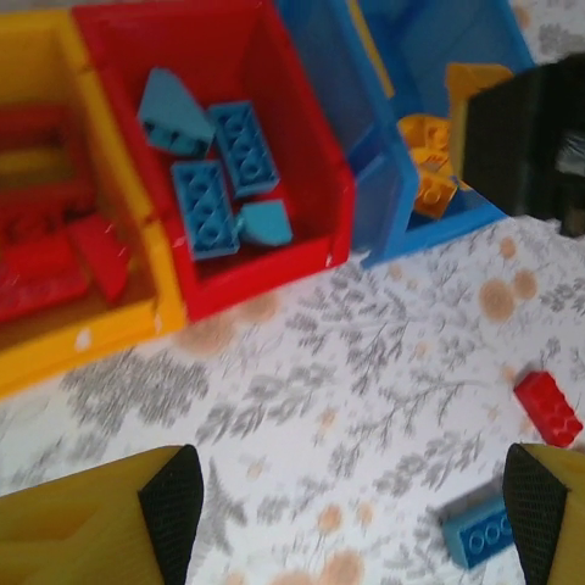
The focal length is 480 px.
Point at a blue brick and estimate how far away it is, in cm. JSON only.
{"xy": [244, 146], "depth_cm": 33.6}
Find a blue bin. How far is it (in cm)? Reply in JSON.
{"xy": [419, 35], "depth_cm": 41.6}
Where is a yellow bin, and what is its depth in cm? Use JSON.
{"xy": [27, 57], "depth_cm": 25.5}
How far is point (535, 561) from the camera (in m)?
0.080
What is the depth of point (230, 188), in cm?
33.5
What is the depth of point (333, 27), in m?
0.287
